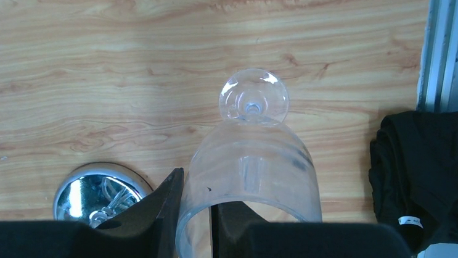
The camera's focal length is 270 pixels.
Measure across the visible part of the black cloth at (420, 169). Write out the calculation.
Physical size ≈ 14.9 cm
Endpoints: (420, 112), (420, 250)
Size in the image = 250 − 112 = 138 px
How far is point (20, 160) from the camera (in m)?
0.355
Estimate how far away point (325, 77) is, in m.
0.297
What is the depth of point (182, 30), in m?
0.293
